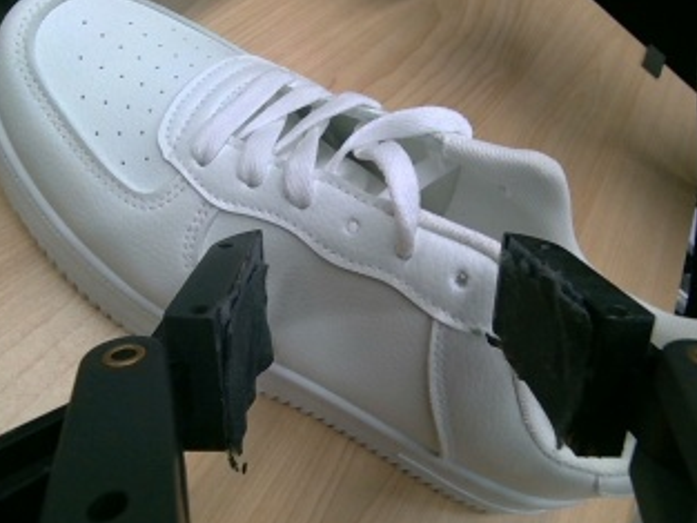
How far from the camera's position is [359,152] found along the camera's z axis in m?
0.140

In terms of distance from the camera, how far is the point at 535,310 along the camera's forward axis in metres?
0.089

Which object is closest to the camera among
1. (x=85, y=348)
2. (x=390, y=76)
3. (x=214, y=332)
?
(x=214, y=332)

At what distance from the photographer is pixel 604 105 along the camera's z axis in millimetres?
392

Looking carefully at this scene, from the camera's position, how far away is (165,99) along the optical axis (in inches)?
5.90

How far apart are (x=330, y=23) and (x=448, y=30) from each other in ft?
0.322

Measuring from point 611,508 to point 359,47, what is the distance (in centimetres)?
28.4

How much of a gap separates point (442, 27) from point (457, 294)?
283 mm

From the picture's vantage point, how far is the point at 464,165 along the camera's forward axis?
0.151 metres

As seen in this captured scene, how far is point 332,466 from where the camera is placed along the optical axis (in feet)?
0.609

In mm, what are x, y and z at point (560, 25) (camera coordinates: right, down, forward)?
(183, -204, 421)

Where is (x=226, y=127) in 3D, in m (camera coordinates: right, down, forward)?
(-0.036, -0.040, 0.142)

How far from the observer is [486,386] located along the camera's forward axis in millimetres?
133

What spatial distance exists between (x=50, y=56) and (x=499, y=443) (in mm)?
185

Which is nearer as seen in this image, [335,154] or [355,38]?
[335,154]

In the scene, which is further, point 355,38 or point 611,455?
point 355,38

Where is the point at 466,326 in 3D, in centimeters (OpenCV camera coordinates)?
(3.0, 1.6, 12.3)

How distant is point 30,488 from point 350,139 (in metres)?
0.112

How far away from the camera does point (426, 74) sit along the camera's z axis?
313 millimetres

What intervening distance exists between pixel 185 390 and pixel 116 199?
0.093 m

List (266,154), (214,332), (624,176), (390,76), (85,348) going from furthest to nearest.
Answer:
(624,176)
(390,76)
(85,348)
(266,154)
(214,332)

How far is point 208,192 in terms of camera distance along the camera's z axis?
0.462 feet

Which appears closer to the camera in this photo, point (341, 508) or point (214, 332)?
point (214, 332)
